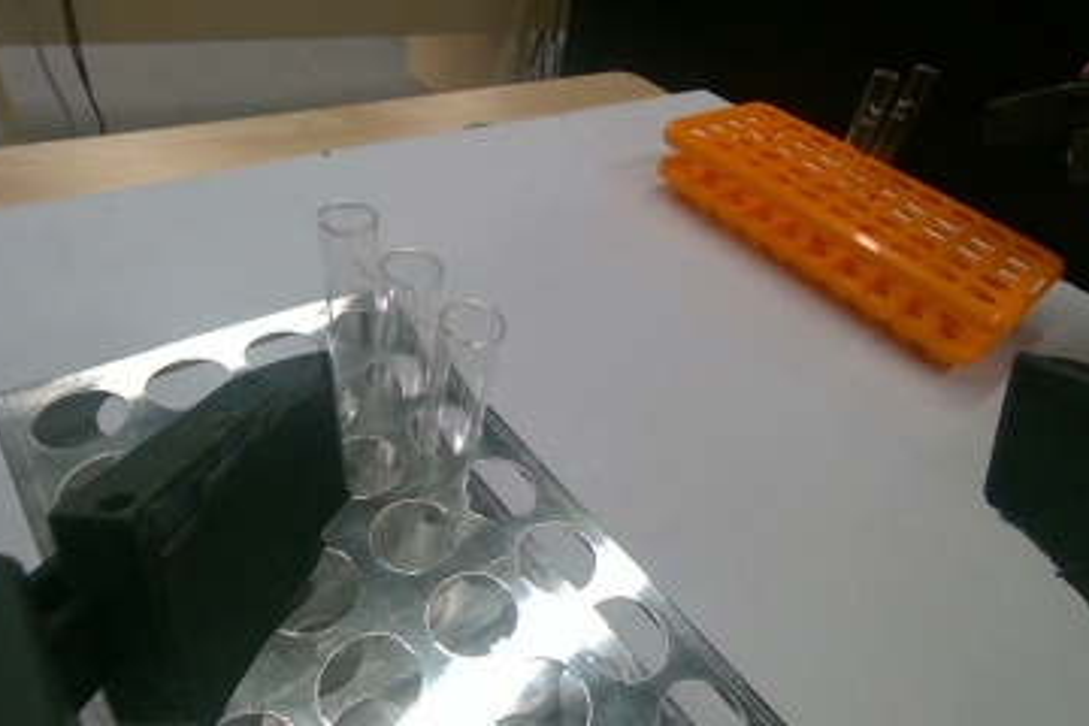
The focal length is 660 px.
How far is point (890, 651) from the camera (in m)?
0.23
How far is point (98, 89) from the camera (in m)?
1.64
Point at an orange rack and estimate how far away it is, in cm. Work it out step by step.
Location: (942, 276)
Edges: (666, 135), (1017, 319)
Span in the image = sqrt((1017 - 666)^2 + (319 - 135)^2) = 396 px
Physical span ≈ 23.3 cm
Depth = focal length * physical span / span in the image = 660 * 23.3 / 396 = 38.8 cm
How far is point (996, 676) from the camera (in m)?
0.23
